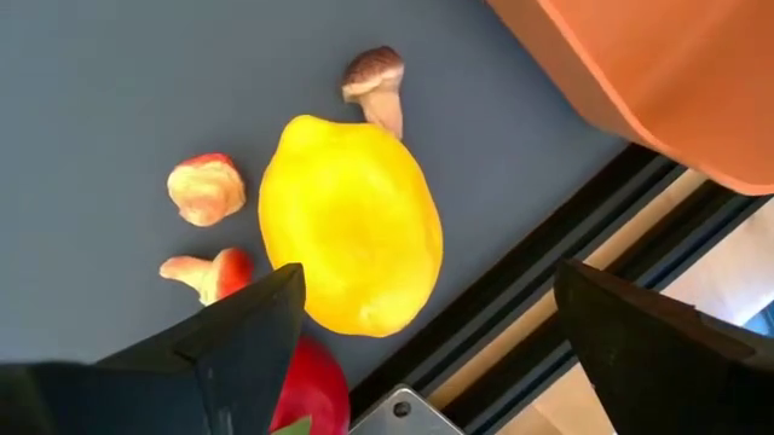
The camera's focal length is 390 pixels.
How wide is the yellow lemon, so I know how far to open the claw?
6.6 centimeters
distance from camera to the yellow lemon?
13.0 centimeters
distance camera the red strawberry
15.1 centimeters
